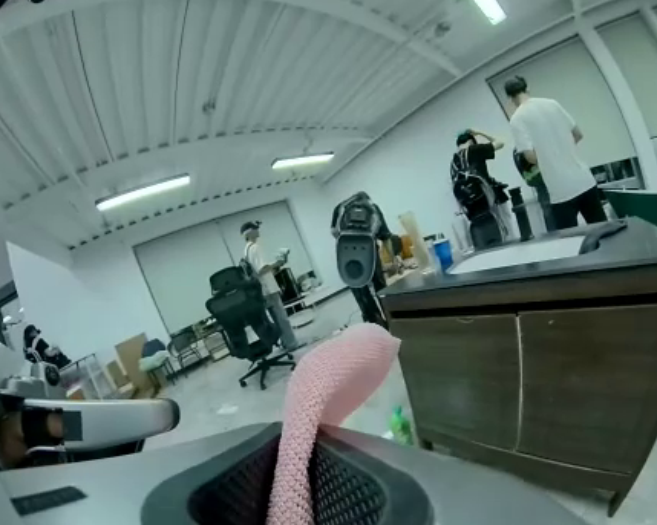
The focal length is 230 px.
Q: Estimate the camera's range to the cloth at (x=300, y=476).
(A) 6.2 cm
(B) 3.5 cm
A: A
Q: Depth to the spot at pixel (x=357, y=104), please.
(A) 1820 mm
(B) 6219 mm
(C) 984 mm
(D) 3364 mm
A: D
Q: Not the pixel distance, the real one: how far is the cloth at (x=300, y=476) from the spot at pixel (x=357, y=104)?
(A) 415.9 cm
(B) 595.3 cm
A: A
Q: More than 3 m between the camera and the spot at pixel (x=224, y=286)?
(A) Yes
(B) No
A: B
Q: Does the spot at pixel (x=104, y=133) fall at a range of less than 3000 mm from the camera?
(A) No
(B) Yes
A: B
